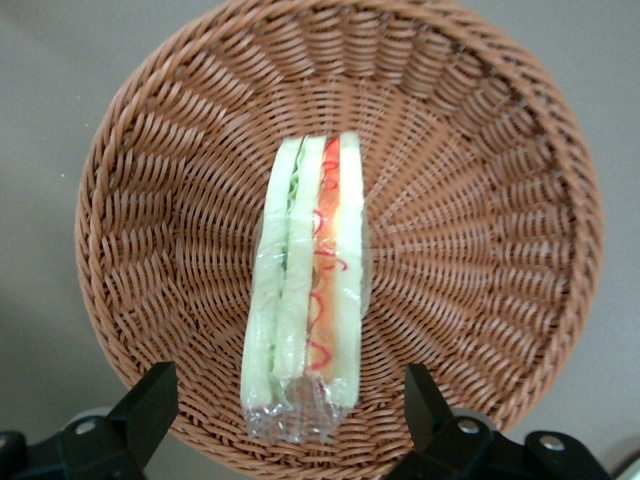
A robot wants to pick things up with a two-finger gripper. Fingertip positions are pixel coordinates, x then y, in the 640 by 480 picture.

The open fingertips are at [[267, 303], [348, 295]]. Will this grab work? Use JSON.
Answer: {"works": false, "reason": "too_narrow"}

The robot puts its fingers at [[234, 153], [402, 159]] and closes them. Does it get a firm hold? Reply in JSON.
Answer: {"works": false, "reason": "off_balance"}

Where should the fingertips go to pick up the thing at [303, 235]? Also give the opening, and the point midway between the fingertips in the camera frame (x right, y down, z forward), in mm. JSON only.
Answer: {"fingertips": [[231, 267], [391, 272]], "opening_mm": 74, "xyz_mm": [-6, 11, 179]}

